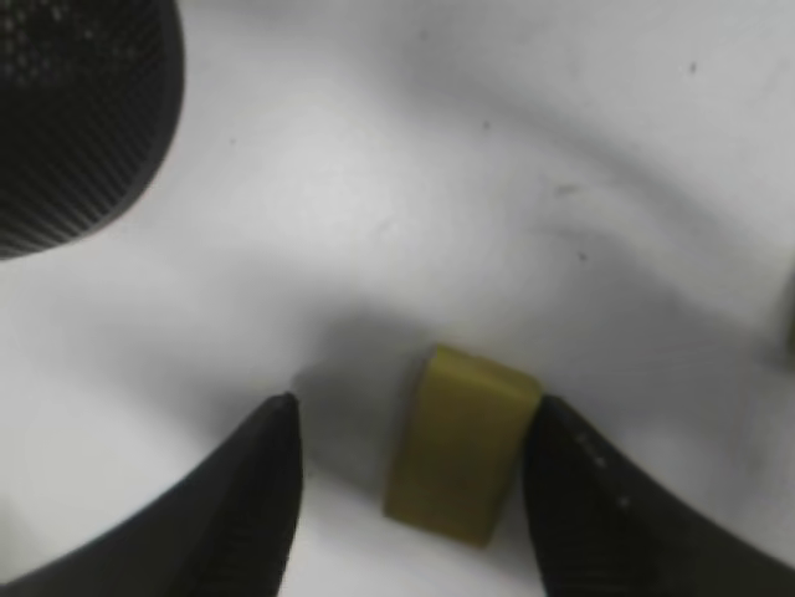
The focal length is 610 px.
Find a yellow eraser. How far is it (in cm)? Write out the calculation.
Position in the image: (460, 454)
Edges: (430, 529), (489, 360)
Apparent size = sqrt((489 - 430)^2 + (529 - 360)^2) = 179 px
True size: about 3.6 cm
Depth = focal length * true size / apparent size = 610 * 3.6 / 179 = 12.3 cm
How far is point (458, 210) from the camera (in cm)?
11.9
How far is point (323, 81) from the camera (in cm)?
11.6
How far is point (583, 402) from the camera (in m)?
0.125
